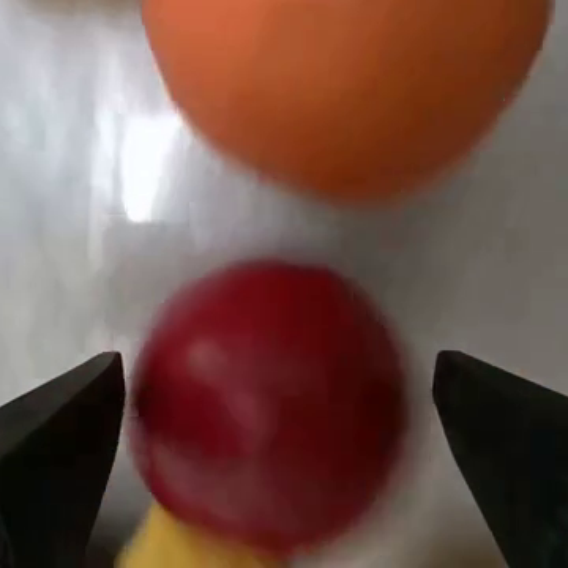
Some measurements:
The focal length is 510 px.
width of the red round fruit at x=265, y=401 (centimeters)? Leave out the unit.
6.1

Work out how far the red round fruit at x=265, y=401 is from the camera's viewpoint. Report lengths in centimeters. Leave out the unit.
10.3

